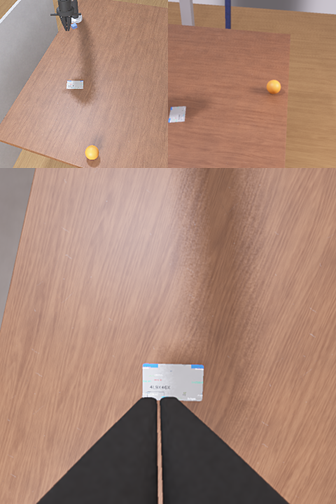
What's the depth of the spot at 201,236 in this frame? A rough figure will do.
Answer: around 38 cm
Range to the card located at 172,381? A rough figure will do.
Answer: around 42 cm
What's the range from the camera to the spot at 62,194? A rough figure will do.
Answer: around 37 cm
